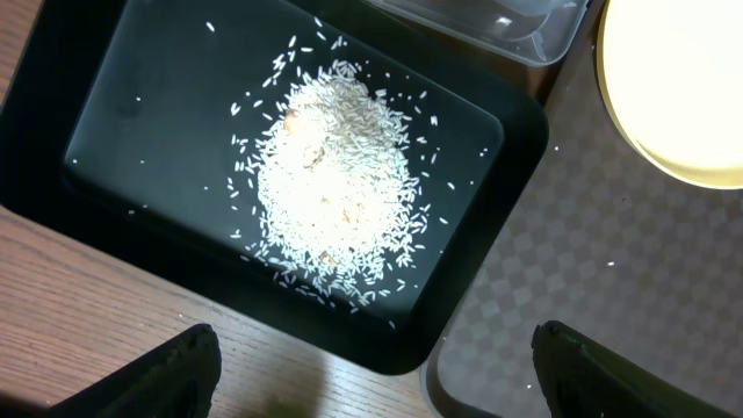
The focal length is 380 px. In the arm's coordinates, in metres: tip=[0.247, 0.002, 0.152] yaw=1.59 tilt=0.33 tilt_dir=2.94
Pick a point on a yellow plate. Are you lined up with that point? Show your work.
Yellow plate: pixel (669, 58)
Where the gripper would land: (355, 227)
Offset right in the image: about 0.206 m
Offset up in the image: about 0.114 m
Image right, in the arm's axes = (cos(yaw), sin(yaw)) = (cos(1.59), sin(1.59)) = (-0.019, 1.000)
Image up, in the arm's axes = (-sin(yaw), cos(yaw)) = (-1.000, -0.019)
Move = offset right * image right + offset up * image up = 0.206 * (-0.019, 1.000) + 0.114 * (-1.000, -0.019) = (-0.118, 0.204) m
New position = tip + move = (0.247, 0.002) + (-0.118, 0.204) = (0.129, 0.206) m
Distance to move = sqrt((-0.118)^2 + 0.204^2) = 0.236 m
Lined up (within 0.02 m)? 0.236 >= 0.02, so no
